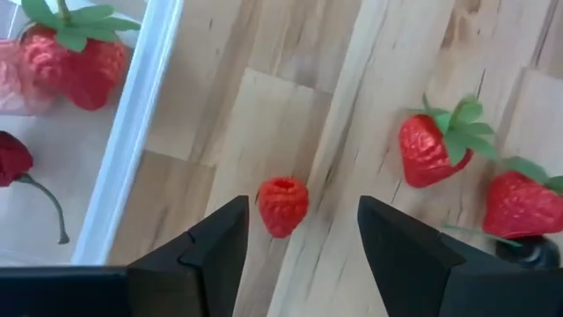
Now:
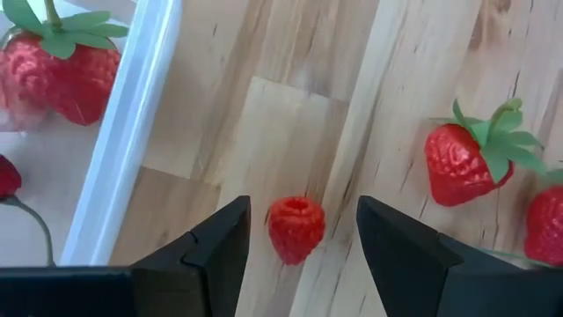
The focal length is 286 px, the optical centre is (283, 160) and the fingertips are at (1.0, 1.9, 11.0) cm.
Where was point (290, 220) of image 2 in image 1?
[278, 198]
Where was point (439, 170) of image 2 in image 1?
[409, 155]
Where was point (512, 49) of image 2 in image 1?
[480, 47]
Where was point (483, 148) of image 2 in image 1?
[444, 137]
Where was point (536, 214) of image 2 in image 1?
[493, 195]
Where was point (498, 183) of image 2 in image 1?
[455, 167]
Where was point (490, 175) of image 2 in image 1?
[449, 160]
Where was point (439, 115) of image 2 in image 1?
[413, 106]
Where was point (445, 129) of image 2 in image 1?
[416, 119]
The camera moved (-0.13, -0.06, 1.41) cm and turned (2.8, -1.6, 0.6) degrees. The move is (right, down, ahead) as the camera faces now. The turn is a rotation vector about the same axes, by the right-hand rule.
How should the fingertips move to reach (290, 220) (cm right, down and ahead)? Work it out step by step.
In image 1: (278, 198)
Lens distortion: small
Without the rotation = (278, 198) rotated by (-2.8, 1.6, -0.6) degrees = (286, 212)
Shift in y = 212 - 220 = -8 px, too small to triangulate
Depth by eye ≈ 11.0 cm
Right of the camera = (x - centre x) * depth / focal length = (290 - 283) * 11.0 / 286 = 0.3 cm
Down from the camera = (y - centre y) * depth / focal length = (220 - 160) * 11.0 / 286 = 2.3 cm
From the fingertips = (right, down, depth) - fingertips = (0.3, 2.3, 11.0) - (1.0, 1.9, 11.0) = (-0.7, 0.4, 0.0) cm
Is that point where the fingertips would close? yes
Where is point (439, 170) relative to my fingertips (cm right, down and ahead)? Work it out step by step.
In image 1: (409, 155)
Lens distortion: small
Without the rotation = (409, 155) rotated by (-2.8, 1.6, -0.6) degrees = (419, 168)
Shift in x = 419 - 439 = -20 px
Pixels from centre = 419 - 283 = 136 px
Depth = (focal length * move right - pixels from centre * move ahead) / shift = (286 * (-0.13) - 136 * 1.41) / (-20) = (-37.18 - 191.76) / (-20) = -228.94 / (-20) = 11.4 cm
Right of the camera = (x - centre x) * depth / focal length = (439 - 283) * 11.4 / 286 = 6.2 cm
Down from the camera = (y - centre y) * depth / focal length = (170 - 160) * 11.4 / 286 = 0.4 cm
From the fingertips = (right, down, depth) - fingertips = (6.2, 0.4, 11.4) - (1.0, 1.9, 11.0) = (5.2, -1.5, 0.4) cm
Is that point where the fingertips would close? no
